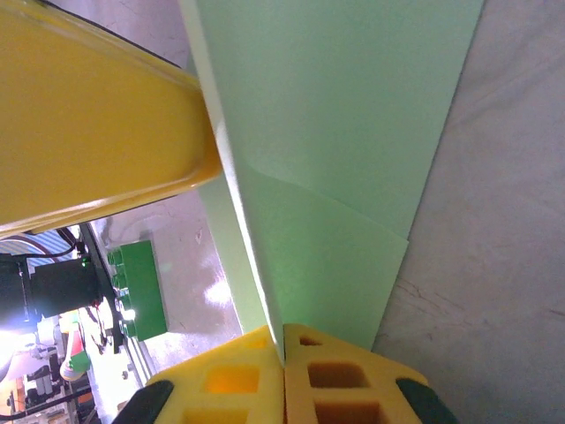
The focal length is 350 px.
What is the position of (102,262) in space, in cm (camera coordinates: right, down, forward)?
(-21.2, 6.0, 41.5)

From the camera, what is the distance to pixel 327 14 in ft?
0.221

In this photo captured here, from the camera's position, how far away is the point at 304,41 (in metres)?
0.071

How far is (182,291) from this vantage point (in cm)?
19.5

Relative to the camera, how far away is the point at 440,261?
0.222 feet

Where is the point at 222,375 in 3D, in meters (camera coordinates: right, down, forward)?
(-0.012, 0.034, 0.072)

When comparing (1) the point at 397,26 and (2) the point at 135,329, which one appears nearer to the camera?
(1) the point at 397,26

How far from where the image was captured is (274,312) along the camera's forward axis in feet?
0.256

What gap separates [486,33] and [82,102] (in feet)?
0.208

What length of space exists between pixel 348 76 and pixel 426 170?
0.079ft

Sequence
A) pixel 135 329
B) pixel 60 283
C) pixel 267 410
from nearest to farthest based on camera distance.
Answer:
pixel 267 410, pixel 135 329, pixel 60 283

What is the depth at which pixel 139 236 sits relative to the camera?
25.2 centimetres

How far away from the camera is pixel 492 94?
5.6 centimetres

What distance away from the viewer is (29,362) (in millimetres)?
3912

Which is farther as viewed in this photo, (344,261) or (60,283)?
(60,283)

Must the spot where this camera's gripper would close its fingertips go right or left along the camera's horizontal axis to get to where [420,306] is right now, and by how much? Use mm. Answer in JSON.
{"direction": "right", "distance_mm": 28}

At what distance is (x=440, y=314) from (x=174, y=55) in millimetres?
149

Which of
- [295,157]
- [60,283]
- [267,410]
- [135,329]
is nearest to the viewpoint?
[267,410]

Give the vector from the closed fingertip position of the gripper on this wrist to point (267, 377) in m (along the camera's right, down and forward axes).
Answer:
(-0.003, -0.004, -0.028)

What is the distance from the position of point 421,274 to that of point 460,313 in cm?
1.0

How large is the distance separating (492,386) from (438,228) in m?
0.030

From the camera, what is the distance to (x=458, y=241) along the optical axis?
6.4cm

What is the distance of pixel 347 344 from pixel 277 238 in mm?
28

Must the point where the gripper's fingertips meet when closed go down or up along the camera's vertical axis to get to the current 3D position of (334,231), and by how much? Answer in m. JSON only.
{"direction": "up", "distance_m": 0.031}

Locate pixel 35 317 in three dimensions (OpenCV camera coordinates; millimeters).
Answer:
(-270, 116, 382)

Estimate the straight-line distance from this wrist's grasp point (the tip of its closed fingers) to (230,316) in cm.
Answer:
6.1
